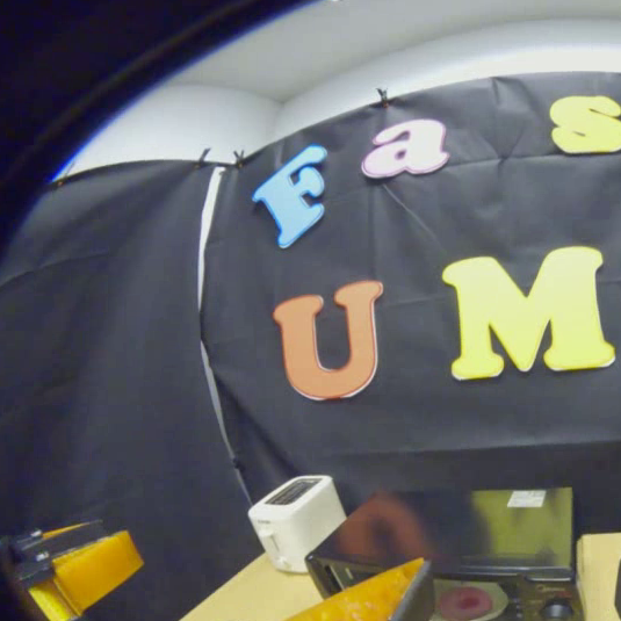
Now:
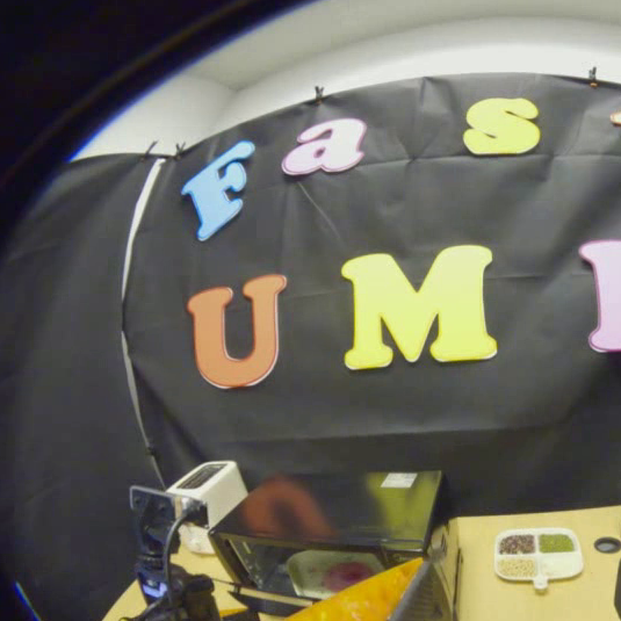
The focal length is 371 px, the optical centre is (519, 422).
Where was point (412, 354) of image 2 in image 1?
[525, 363]
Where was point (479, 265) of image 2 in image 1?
[591, 267]
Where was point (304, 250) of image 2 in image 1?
[400, 254]
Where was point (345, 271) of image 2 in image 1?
[446, 276]
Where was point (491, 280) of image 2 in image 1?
[604, 283]
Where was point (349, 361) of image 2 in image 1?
[457, 371]
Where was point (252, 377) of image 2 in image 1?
[349, 388]
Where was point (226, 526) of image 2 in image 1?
[326, 548]
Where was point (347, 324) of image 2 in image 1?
[452, 332]
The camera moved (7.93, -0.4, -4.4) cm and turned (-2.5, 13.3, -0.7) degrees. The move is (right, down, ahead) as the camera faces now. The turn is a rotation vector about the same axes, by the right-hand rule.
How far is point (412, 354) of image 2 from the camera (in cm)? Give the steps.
Match in image 1: (525, 363)
Lens distortion: too large to triangulate
Estimated depth ≈ 76.6 cm
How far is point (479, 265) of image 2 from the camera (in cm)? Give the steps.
Match in image 1: (591, 267)
Lens distortion: too large to triangulate
Estimated depth ≈ 72.4 cm
